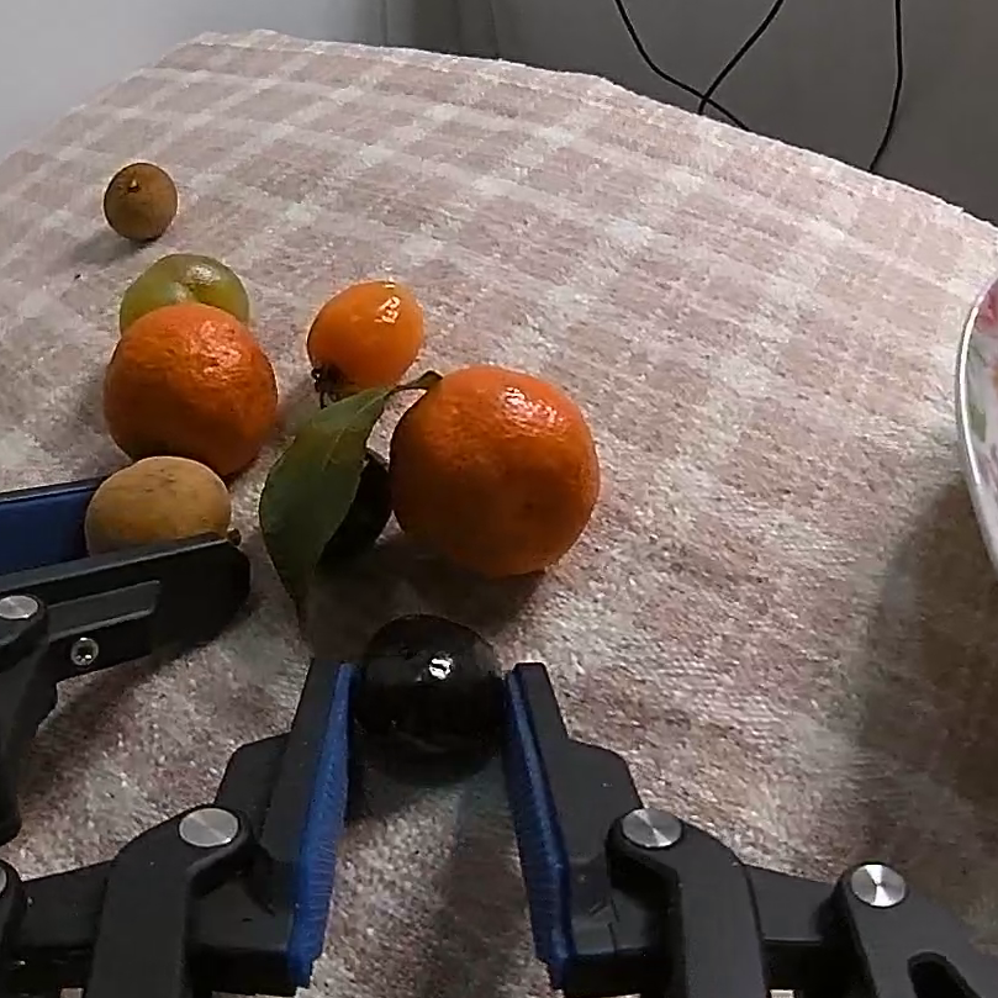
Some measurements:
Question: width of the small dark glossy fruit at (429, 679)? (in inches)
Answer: 0.9 inches

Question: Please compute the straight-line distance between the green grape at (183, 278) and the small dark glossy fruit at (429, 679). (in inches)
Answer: 4.8 inches

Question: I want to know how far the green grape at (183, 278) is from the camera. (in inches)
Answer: 7.0 inches

